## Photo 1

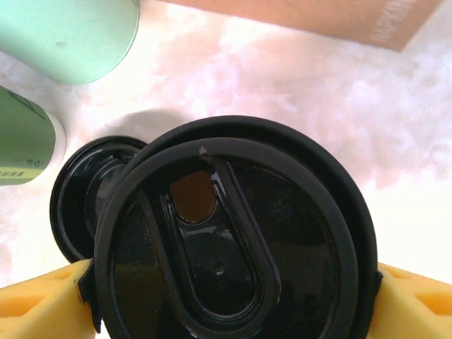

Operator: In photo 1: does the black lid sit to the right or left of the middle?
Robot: left
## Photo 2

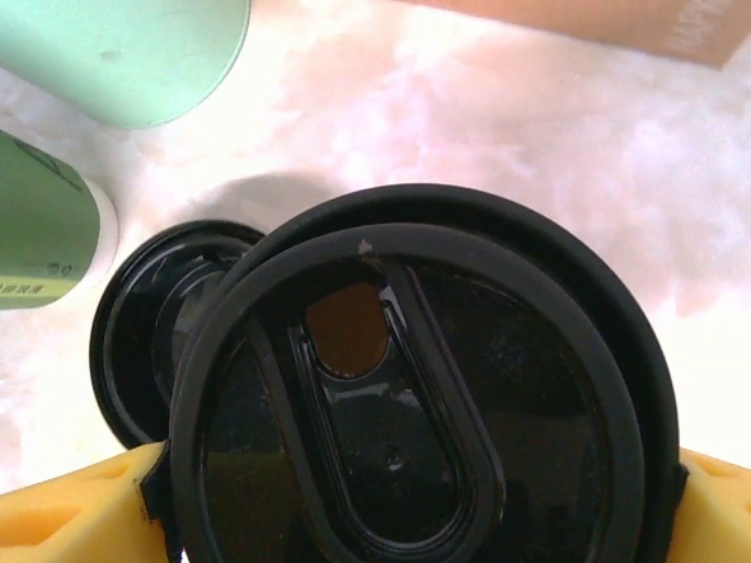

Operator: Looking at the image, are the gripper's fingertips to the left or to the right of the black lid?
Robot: right
